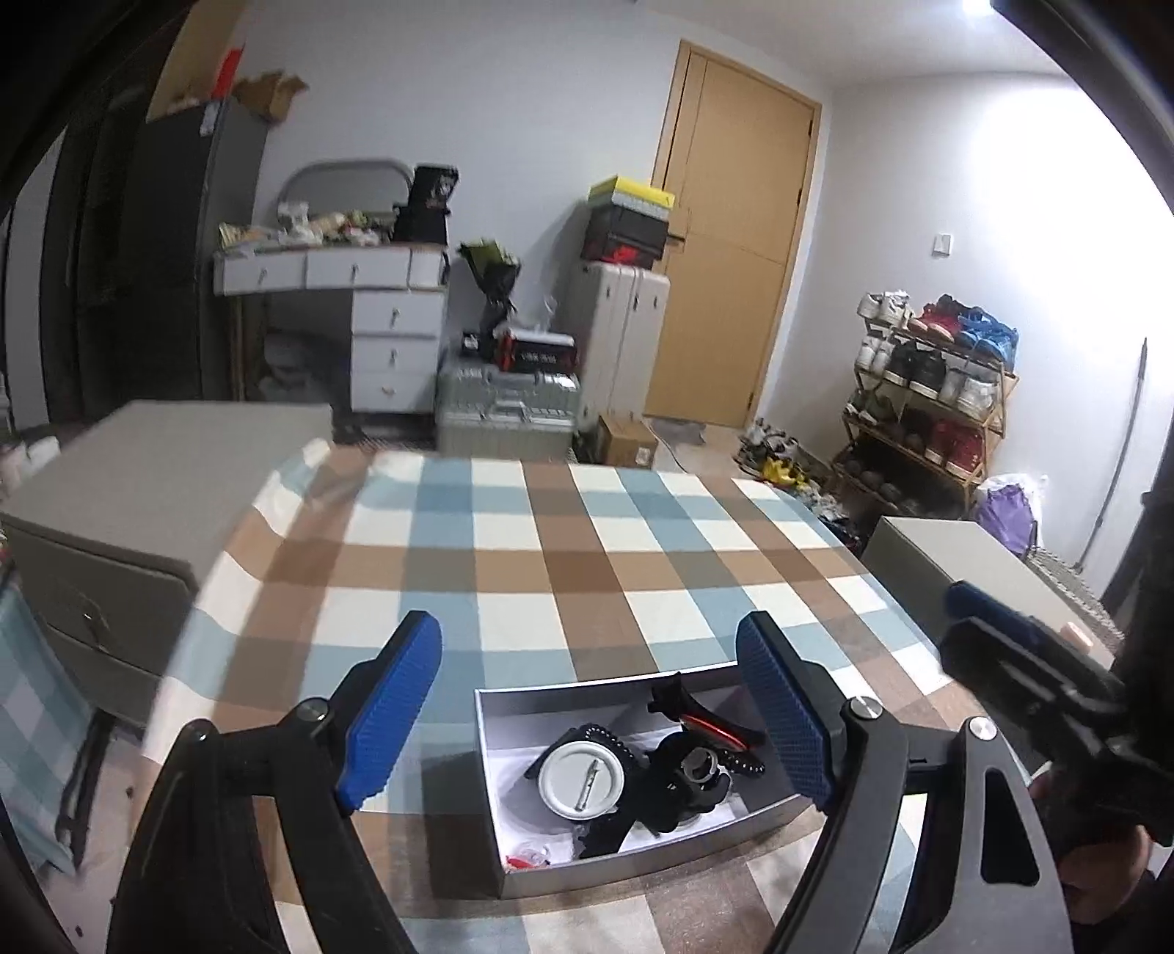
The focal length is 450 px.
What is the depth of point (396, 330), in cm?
144.8
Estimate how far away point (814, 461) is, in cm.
206.1
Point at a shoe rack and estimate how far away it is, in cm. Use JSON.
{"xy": [976, 478], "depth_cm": 108.8}
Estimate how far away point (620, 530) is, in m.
0.491
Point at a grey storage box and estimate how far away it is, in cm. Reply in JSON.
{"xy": [491, 412], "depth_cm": 144.3}
